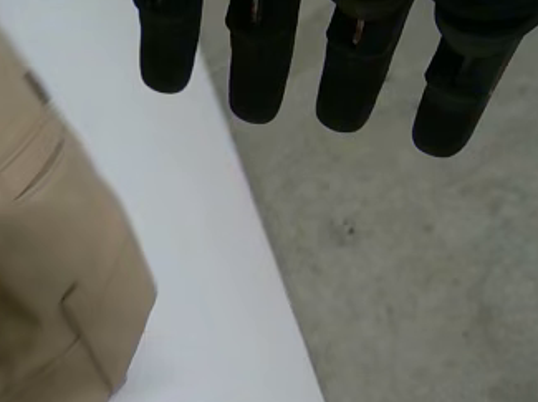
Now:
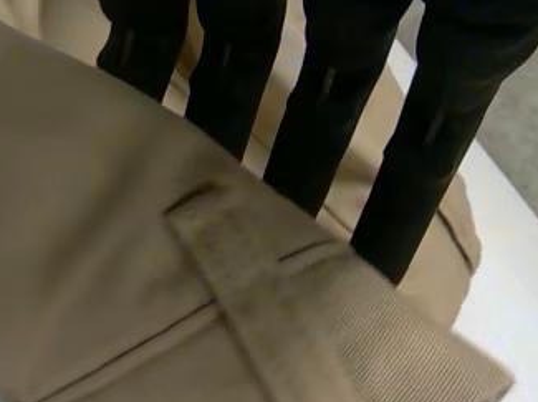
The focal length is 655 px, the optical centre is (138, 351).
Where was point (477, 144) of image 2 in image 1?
[255, 213]
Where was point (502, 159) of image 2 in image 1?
[273, 231]
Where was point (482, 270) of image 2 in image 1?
[191, 350]
